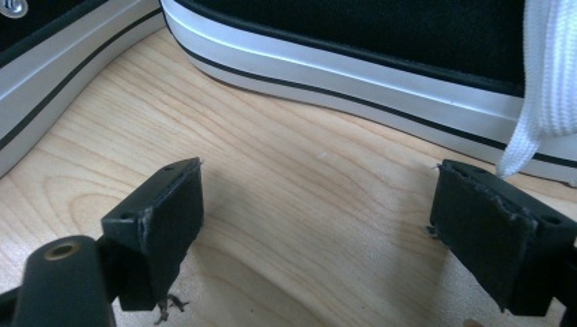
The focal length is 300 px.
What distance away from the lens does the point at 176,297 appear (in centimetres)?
9.3

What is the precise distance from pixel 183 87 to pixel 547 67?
4.93 inches

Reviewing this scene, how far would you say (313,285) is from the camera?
94 mm

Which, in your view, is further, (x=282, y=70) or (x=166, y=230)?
(x=282, y=70)

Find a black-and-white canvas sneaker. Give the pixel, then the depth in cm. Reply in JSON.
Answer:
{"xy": [381, 48], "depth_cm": 9.2}

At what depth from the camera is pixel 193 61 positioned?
125 millimetres

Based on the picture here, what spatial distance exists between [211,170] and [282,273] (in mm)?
45

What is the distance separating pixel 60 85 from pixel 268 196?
0.310ft

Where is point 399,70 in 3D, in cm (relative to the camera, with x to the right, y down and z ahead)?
(3.5, -2.9, 9.4)

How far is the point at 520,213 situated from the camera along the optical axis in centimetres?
6.1

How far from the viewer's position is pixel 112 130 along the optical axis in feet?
0.393

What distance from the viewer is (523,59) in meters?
0.082

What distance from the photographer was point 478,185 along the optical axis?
0.072 meters

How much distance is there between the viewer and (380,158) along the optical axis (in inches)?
4.49

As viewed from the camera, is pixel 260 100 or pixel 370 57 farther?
pixel 260 100

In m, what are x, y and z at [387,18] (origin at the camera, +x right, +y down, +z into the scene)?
(0.029, -0.043, 0.087)

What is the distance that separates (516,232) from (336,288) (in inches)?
2.08

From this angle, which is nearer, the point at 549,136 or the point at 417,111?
the point at 549,136
